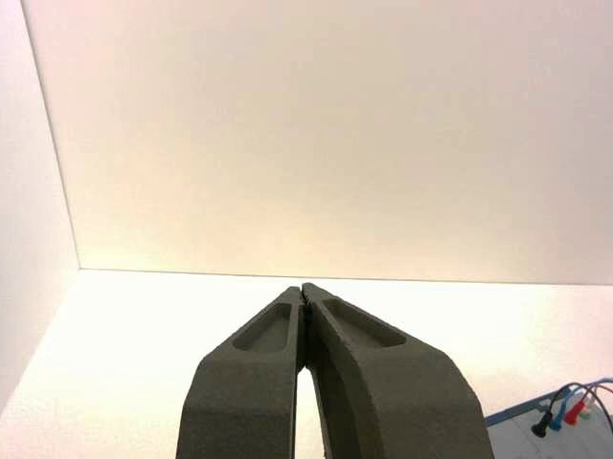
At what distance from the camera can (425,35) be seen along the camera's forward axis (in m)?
0.544

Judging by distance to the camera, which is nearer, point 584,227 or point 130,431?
point 130,431

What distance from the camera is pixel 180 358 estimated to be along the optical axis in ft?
1.781

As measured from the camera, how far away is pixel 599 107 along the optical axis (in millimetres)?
623

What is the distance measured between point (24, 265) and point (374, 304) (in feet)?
1.652

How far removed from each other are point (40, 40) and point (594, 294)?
96.1cm

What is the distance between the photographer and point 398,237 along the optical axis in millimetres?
709

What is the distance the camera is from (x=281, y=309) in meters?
0.113

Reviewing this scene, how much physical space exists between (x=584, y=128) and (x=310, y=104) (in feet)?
1.332

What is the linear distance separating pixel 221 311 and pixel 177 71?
13.69 inches

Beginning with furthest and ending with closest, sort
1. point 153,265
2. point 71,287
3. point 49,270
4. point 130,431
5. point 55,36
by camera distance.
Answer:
point 153,265
point 71,287
point 49,270
point 55,36
point 130,431

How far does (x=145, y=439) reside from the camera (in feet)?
1.462

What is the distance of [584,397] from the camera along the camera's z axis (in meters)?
0.475

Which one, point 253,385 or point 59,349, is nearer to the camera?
point 253,385

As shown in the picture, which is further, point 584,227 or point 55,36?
point 584,227

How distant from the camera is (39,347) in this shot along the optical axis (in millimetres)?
521

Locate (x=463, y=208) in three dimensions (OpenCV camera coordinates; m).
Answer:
(0.251, -0.033, 0.691)

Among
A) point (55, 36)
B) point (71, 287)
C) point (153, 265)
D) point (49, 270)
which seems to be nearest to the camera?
point (55, 36)

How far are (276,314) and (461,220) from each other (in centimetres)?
64.9

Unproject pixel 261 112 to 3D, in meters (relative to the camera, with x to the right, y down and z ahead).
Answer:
(-0.064, -0.163, 0.573)

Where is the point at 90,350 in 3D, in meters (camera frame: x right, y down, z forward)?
(-0.289, 0.163, 0.531)

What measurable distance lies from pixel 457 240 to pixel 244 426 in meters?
0.709

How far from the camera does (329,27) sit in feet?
1.724
